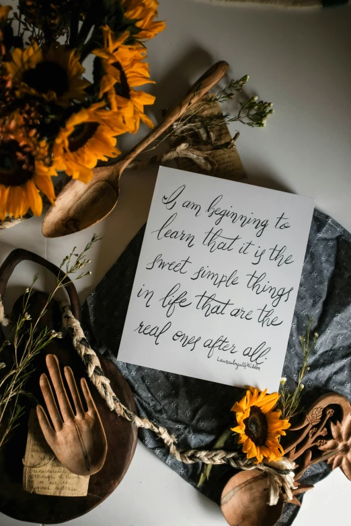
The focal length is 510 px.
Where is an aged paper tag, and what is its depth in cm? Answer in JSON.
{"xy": [219, 139], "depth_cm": 66.6}
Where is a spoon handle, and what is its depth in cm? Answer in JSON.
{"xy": [179, 107], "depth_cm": 63.5}
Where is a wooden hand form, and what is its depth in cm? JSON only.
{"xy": [70, 425], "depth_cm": 63.0}
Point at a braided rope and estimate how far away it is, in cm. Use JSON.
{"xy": [189, 456], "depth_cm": 65.4}
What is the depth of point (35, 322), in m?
0.640
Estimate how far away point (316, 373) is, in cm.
67.4
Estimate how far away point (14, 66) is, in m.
0.456
